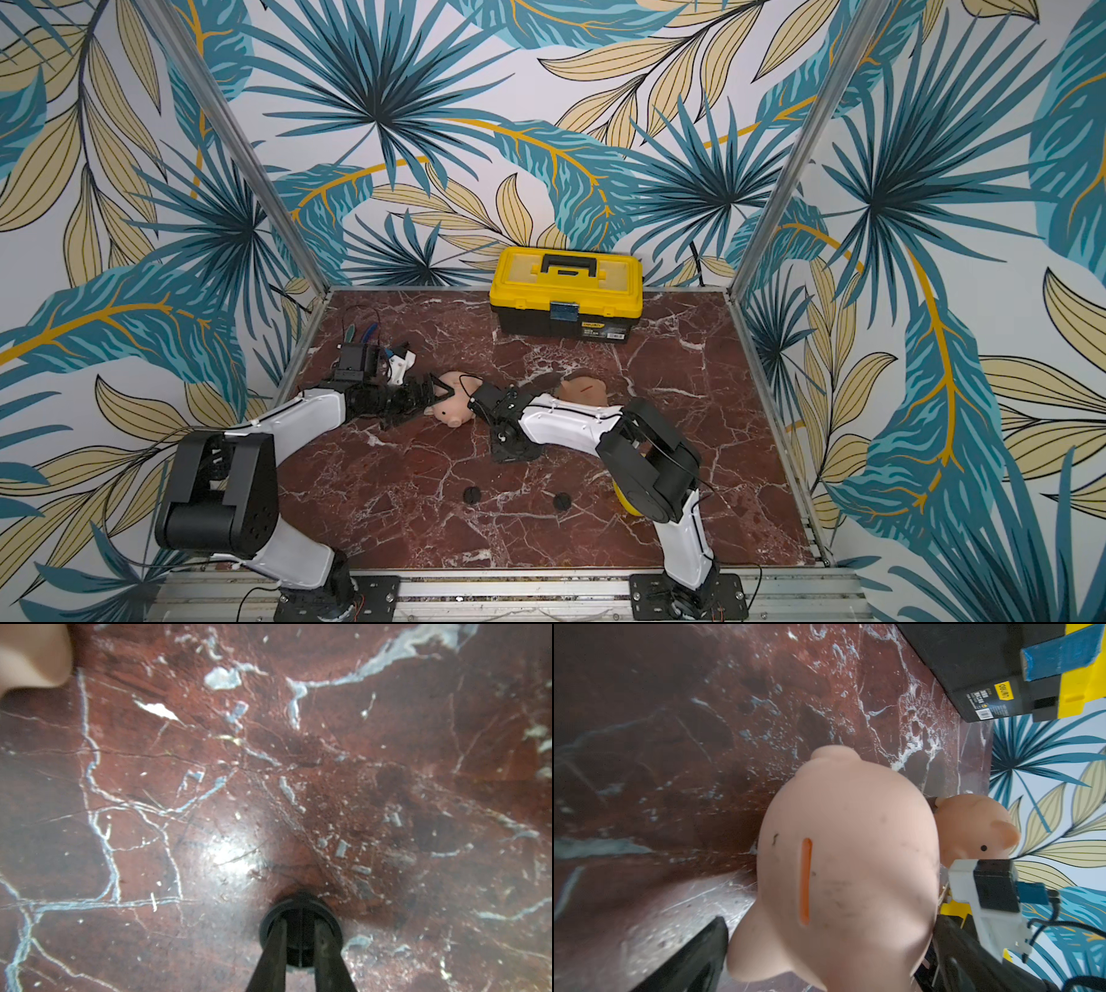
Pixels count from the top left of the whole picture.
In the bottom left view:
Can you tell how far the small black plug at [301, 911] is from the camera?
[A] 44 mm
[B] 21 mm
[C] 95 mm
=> C
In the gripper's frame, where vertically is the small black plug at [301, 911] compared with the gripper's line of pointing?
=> up 8 mm
